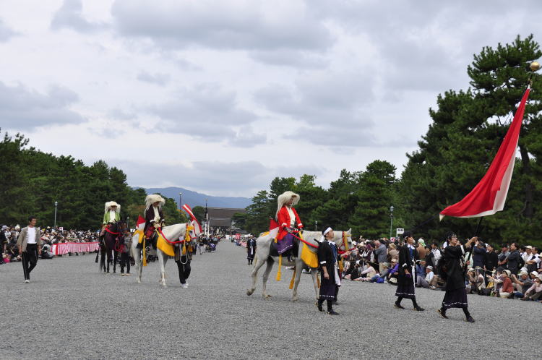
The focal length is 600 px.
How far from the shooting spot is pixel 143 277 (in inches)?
891

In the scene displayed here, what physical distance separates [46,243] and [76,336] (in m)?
30.7

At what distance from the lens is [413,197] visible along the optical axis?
1753 inches

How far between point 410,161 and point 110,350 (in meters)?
50.0

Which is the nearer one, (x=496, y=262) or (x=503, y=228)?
(x=496, y=262)

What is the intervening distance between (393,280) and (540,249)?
11.0 m

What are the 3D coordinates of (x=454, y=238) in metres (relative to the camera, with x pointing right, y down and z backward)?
(4.00, 1.28, -13.05)

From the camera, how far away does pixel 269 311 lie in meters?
12.9

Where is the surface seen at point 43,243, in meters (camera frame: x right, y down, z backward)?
(-14.04, 3.95, -36.97)

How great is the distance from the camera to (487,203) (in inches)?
499

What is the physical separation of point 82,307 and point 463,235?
29160 millimetres

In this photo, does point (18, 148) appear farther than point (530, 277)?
Yes

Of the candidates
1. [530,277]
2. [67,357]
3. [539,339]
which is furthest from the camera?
[530,277]

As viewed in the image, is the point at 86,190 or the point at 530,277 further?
the point at 86,190

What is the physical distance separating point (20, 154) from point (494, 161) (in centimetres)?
5039

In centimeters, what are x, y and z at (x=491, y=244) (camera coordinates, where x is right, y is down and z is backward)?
(1230, 360, -3334)

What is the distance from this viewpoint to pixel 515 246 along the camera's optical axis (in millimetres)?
21906

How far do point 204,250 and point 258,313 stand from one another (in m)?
64.3

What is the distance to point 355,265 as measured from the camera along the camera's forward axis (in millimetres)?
28266

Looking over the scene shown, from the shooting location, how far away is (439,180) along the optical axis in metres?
39.1

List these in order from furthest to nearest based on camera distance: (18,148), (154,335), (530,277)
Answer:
1. (18,148)
2. (530,277)
3. (154,335)

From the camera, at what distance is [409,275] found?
14867 millimetres

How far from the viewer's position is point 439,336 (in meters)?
10.6
